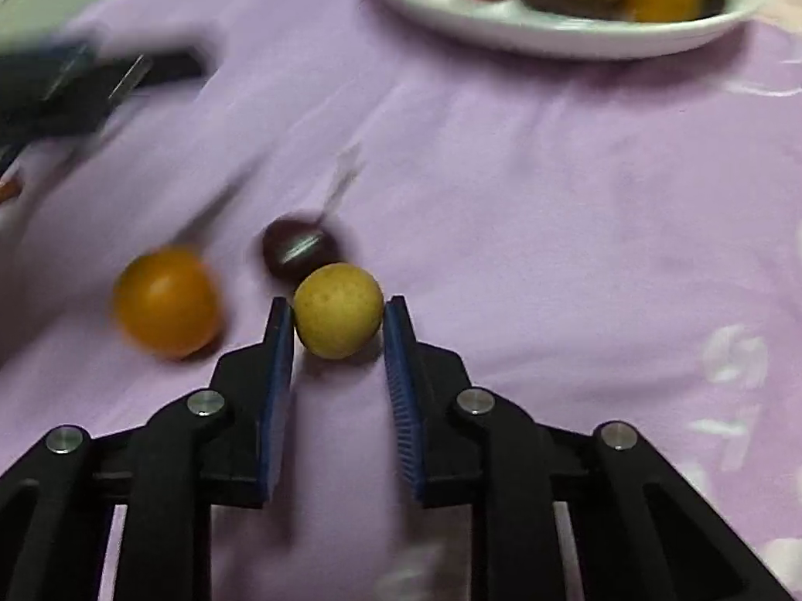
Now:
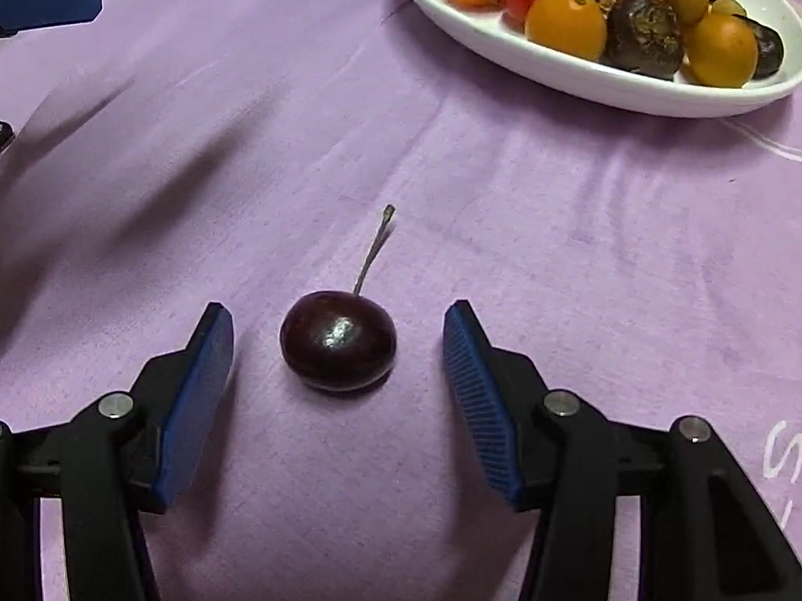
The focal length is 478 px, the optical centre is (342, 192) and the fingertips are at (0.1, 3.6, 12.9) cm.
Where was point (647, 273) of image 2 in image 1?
[590, 193]
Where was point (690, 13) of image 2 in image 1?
out of view
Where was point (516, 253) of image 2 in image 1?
[465, 182]
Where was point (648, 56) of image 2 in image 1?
[586, 6]
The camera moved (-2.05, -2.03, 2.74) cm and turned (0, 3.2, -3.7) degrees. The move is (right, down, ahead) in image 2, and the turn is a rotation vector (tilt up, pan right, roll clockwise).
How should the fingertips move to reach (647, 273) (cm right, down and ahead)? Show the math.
Match in image 1: (590, 193)
Lens distortion: too large to triangulate
Depth by eye ≈ 13.1 cm
Right of the camera ≈ 10.0 cm
Down from the camera ≈ 2.6 cm
From the fingertips = (right, down, depth) - fingertips = (10.0, 2.6, 13.1) - (0.1, 3.6, 12.9) = (9.9, -1.0, 0.2) cm
Between the fingers? no
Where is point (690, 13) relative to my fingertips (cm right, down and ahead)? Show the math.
Match in image 1: out of view, so can't triangulate
Depth by eye ≈ 16.1 cm
Right of the camera ≈ 15.7 cm
Down from the camera ≈ -8.1 cm
From the fingertips = (right, down, depth) - fingertips = (15.7, -8.1, 16.1) - (0.1, 3.6, 12.9) = (15.6, -11.7, 3.2) cm
Between the fingers? no
